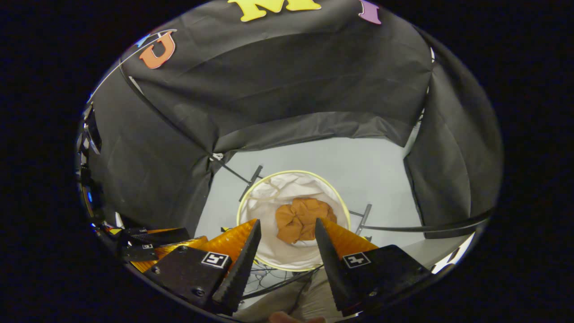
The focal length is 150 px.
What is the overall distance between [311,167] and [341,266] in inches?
36.05

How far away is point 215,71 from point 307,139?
80.7 centimetres

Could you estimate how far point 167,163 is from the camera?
78.6 cm

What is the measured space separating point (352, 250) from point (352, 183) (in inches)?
33.99

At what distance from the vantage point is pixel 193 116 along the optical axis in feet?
2.326

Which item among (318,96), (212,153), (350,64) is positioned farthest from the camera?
(212,153)

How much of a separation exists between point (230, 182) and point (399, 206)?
129.1 centimetres

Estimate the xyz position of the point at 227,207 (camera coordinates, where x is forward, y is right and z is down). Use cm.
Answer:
(103.0, -48.1, 38.6)

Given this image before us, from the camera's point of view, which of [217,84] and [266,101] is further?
[266,101]

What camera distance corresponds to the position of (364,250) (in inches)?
3.12

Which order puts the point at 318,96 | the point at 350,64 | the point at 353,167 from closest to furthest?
1. the point at 350,64
2. the point at 318,96
3. the point at 353,167

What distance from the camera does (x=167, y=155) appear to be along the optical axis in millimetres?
746

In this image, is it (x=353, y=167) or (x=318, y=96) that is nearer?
(x=318, y=96)

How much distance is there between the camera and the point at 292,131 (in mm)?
1025

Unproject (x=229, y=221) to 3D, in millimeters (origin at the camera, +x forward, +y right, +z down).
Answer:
(974, -455, 499)

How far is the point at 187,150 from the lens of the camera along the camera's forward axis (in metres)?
0.859

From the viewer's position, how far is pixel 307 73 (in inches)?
23.05

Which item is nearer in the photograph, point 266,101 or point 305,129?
point 266,101

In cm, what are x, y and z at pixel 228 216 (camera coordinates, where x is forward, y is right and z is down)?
(99.9, -47.2, 45.3)

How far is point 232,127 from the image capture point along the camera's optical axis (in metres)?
0.927

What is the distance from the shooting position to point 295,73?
1.920 ft

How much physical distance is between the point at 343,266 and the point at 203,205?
139.6 centimetres

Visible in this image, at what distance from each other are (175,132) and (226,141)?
0.414m
